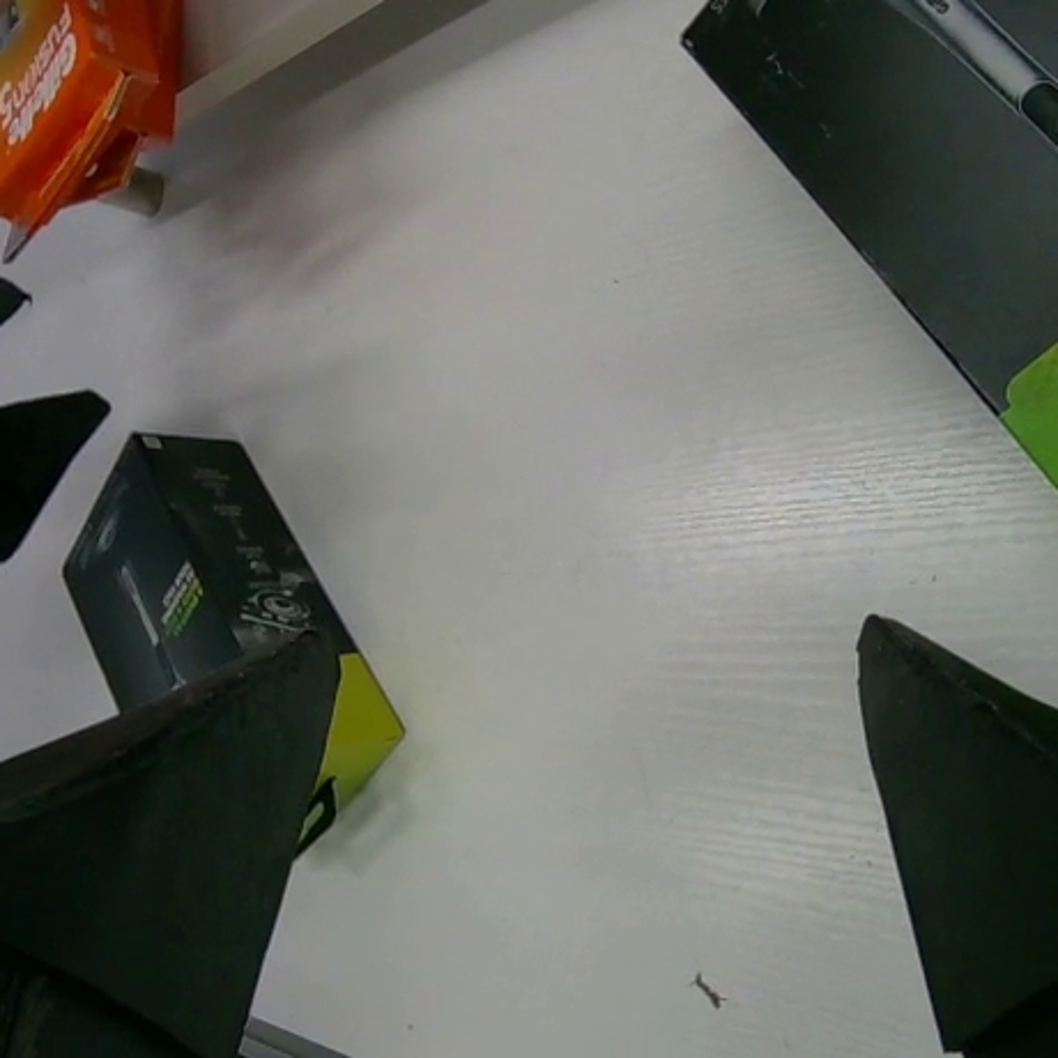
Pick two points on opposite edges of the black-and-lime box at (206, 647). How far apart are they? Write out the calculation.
Physical size ~ 10.6 cm
Edges: (116, 699), (318, 583)
Size in pixels = sqrt((318 - 116)**2 + (699 - 583)**2) = 233 px
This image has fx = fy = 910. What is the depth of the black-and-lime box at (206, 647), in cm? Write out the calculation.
Depth = focal length * physical size / size in pixels = 910 * 10.6 / 233 = 41.4 cm
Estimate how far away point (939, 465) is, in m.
0.259
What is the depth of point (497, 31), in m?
0.357
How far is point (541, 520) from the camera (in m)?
0.342
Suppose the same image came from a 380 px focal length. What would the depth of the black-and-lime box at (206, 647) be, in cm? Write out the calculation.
Depth = focal length * physical size / size in pixels = 380 * 10.6 / 233 = 17.3 cm
